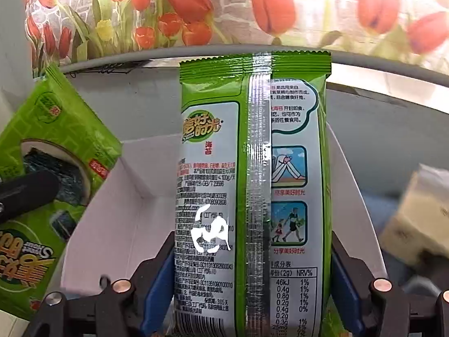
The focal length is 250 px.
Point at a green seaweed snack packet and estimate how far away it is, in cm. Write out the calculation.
Position in the image: (253, 206)
Opposite edges: (176, 213), (330, 209)
Span in pixels = √((330 - 176)² + (213 - 209)²) = 154 px
True span ≈ 6.2 cm
Depth = focal length · true span / span in pixels = 250 · 6.2 / 154 = 10.1 cm
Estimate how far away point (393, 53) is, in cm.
28.0
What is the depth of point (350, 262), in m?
0.088
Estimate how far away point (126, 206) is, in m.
0.321
